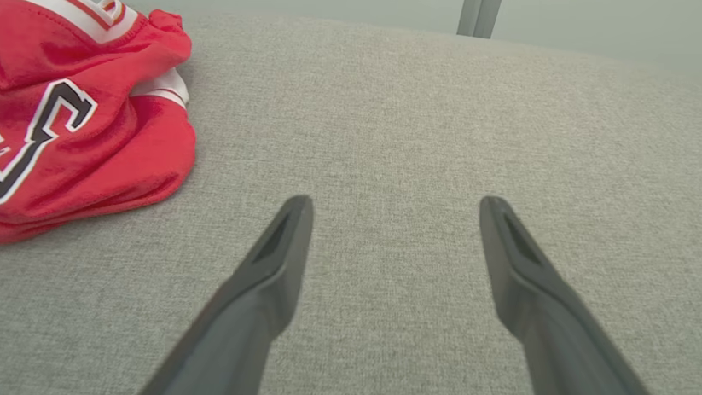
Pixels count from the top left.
Is it more than 400 mm from the camera to the point at (173, 287)? Answer in JSON. -> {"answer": false}
Compared to the point at (678, 261), how much farther from the lens is the point at (223, 67)? Use millimetres. Answer in JSON. -> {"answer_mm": 115}
Can you tell how far the point at (478, 159) is from the camera? Use millimetres. Answer in JSON. -> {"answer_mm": 259}
How far into the scene is the point at (695, 358), counting from the camera? Use millimetres. Answer in JSON. -> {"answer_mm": 177}
Could you figure out which of the point at (402, 229) and the point at (380, 314) is farther away? Answer in JSON. -> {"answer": "point at (402, 229)"}
